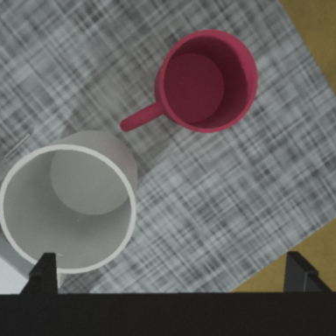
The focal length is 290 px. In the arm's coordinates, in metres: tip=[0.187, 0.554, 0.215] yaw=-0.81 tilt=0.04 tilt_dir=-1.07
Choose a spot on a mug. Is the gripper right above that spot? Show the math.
Mug: pixel (72, 201)
Spot straight below the gripper: (154, 183)
Offset right in the picture ≈ -0.080 m
Offset up in the picture ≈ -0.016 m
Picture right, in the arm's axes = (cos(yaw), sin(yaw)) = (cos(-0.81), sin(-0.81)) = (0.689, -0.724)
Picture up, in the arm's axes = (-sin(yaw), cos(yaw)) = (0.724, 0.689)
Move = offset right × picture right + offset up × picture up = -0.080 × (0.689, -0.724) + (-0.016) × (0.724, 0.689) = (-0.067, 0.047) m
New position = tip + move = (0.187, 0.554) + (-0.067, 0.047) = (0.120, 0.601) m
Distance to move = √((-0.067)² + 0.047²) = 0.082 m
Lined up (within 0.02 m)? 0.082 ≥ 0.02, so no
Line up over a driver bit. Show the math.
Driver bit: pixel (18, 145)
Spot straight below the gripper: (154, 183)
Offset right in the picture ≈ -0.128 m
Offset up in the picture ≈ 0.039 m
Picture right, in the arm's axes = (cos(yaw), sin(yaw)) = (cos(-0.81), sin(-0.81)) = (0.689, -0.724)
Picture up, in the arm's axes = (-sin(yaw), cos(yaw)) = (0.724, 0.689)
Move = offset right × picture right + offset up × picture up = -0.128 × (0.689, -0.724) + 0.039 × (0.724, 0.689) = (-0.060, 0.120) m
New position = tip + move = (0.187, 0.554) + (-0.060, 0.120) = (0.127, 0.674) m
Distance to move = √((-0.060)² + 0.120²) = 0.134 m
Lined up before moving (within 0.02 m)? 0.134 ≥ 0.02, so no
